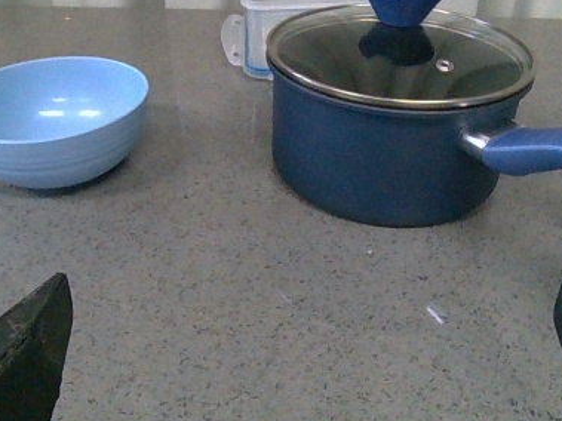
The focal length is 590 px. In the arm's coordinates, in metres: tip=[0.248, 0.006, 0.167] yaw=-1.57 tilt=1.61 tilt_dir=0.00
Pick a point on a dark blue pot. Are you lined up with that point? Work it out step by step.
Dark blue pot: at (386, 160)
Spot straight below the gripper: below the picture
Error right in the picture ≈ 0.065 m
Error up in the picture ≈ 0.220 m
Picture right, in the arm's axes = (cos(yaw), sin(yaw)) = (cos(-1.57), sin(-1.57)) = (0.001, -1.000)
Picture up, in the arm's axes = (-sin(yaw), cos(yaw)) = (1.000, 0.001)
Move = error right · picture right + error up · picture up = 0.065 · (0.001, -1.000) + 0.220 · (1.000, 0.001) = (0.220, -0.065) m
Target = tip + move = (0.248, 0.006) + (0.220, -0.065) = (0.468, -0.059) m
Length of the move = √(0.220² + (-0.065)²) = 0.229 m
Lined up (within 0.02 m)? 0.229 ≥ 0.02, so no
